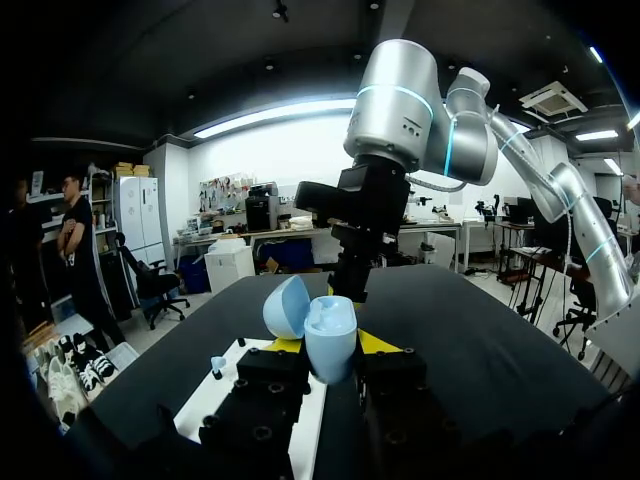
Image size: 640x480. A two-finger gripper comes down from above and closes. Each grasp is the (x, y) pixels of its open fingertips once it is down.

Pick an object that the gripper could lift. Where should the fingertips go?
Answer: [[202, 375], [240, 372]]

